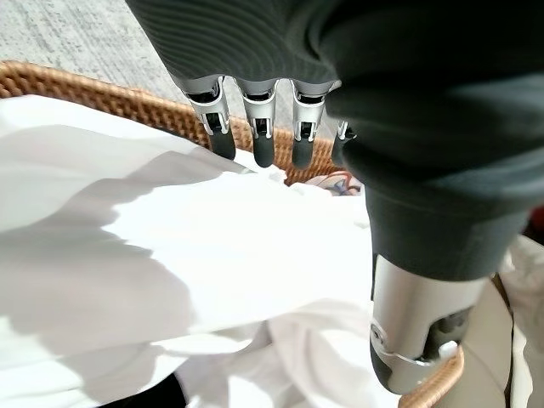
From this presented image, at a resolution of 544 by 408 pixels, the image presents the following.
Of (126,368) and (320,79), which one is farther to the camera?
(126,368)

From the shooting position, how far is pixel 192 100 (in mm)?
133

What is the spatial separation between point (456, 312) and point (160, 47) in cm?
11.8

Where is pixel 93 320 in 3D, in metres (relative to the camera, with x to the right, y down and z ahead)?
(-0.087, 0.046, 0.124)

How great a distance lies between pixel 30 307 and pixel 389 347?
0.15 m

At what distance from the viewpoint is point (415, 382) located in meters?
0.09

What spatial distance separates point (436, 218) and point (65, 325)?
0.501 ft

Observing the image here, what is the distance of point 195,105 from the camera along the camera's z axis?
13.7 centimetres

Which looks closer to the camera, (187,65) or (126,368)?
(187,65)

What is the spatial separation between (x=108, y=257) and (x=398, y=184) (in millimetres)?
136

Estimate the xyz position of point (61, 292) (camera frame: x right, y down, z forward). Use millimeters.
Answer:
(-100, 33, 123)

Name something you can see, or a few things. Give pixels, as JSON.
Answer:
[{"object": "white cloth", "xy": [153, 272]}]

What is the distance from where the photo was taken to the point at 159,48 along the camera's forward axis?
9.0 centimetres

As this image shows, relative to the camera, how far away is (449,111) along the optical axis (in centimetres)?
4.5

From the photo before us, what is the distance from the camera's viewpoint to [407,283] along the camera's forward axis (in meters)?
0.07

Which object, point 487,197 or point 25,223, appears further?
point 25,223

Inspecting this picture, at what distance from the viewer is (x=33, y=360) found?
0.370ft

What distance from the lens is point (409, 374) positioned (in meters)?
0.09
